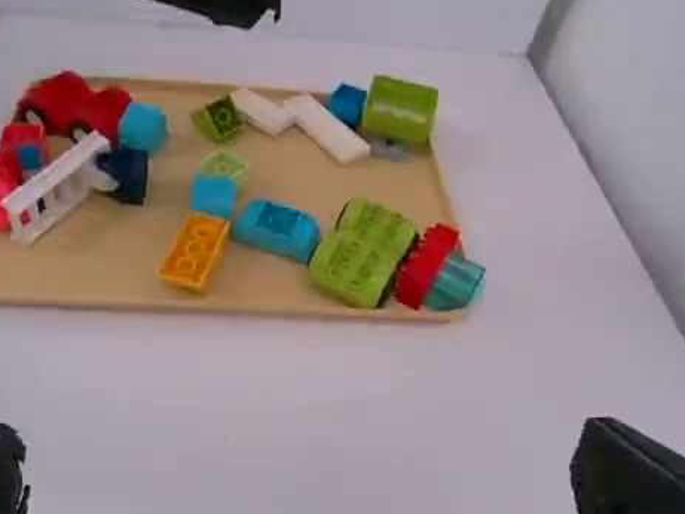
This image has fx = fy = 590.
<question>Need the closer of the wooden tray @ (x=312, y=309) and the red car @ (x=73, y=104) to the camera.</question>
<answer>the wooden tray</answer>
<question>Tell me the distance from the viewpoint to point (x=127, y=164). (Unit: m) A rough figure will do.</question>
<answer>0.43 metres</answer>
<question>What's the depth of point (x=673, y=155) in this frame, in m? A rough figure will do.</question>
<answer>0.53 metres</answer>
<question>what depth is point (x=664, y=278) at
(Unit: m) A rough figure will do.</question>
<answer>0.53 metres</answer>
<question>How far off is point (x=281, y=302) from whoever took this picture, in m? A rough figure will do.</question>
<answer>0.42 metres</answer>
